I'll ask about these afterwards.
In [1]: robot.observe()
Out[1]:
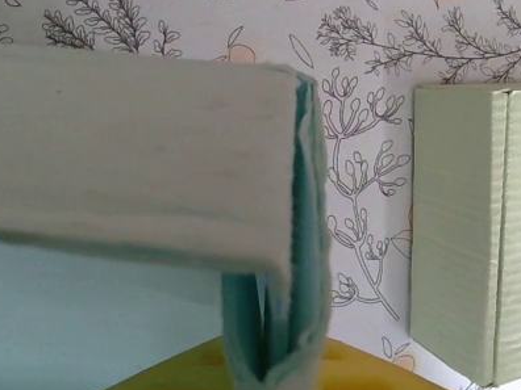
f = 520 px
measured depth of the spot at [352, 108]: 0.184 m
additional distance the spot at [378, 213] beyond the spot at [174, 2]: 0.043 m
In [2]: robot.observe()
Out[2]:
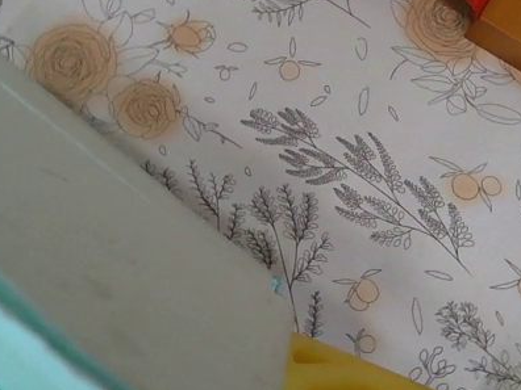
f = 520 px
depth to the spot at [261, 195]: 0.216 m
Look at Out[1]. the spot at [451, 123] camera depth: 0.172 m
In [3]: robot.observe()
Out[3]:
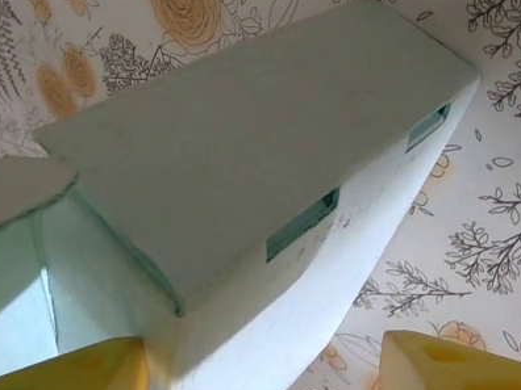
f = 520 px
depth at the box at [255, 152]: 0.092 m
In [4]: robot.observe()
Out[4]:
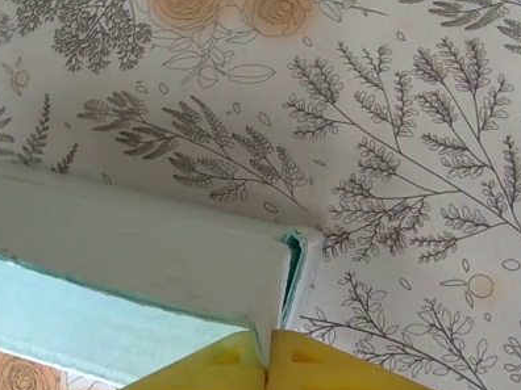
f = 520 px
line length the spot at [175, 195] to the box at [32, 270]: 0.119 m
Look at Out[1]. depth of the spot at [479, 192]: 0.164 m
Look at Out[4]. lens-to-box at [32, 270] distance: 0.106 m
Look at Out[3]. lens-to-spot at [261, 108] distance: 0.100 m
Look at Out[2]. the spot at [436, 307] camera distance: 0.208 m
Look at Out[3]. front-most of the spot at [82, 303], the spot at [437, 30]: The spot at [82, 303]
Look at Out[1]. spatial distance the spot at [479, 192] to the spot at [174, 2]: 0.113 m
